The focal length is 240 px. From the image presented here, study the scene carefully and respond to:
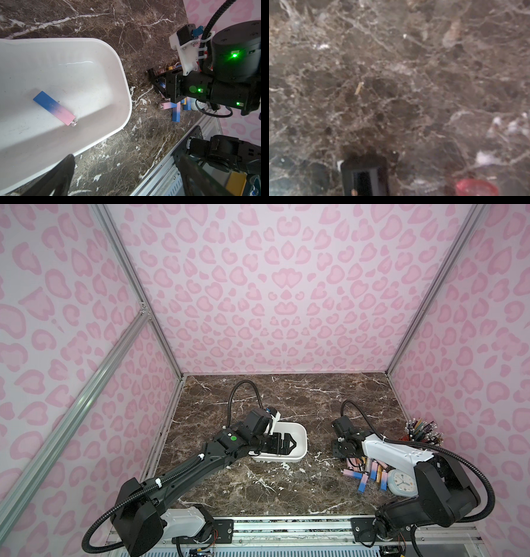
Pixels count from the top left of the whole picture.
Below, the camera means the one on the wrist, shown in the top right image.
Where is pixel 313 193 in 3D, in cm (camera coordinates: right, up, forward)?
(-4.0, -4.1, 10.8)

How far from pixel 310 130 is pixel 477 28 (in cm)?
8.8

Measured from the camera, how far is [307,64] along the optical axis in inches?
4.12

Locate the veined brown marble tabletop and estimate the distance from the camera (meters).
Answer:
(356, 26), 0.108 meters

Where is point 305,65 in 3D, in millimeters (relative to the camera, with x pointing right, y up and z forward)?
(-42, 13, 105)

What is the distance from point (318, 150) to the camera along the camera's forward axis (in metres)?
0.11

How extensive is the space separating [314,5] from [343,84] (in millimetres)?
35

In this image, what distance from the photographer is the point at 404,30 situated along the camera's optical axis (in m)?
0.11

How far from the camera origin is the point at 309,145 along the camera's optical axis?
107 millimetres

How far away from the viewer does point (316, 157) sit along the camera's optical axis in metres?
0.11

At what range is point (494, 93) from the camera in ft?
0.40

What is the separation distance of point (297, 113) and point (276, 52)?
0.03 meters

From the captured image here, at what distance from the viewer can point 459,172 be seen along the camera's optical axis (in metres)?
0.12

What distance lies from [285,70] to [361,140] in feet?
0.15

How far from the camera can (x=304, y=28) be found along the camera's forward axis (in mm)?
104
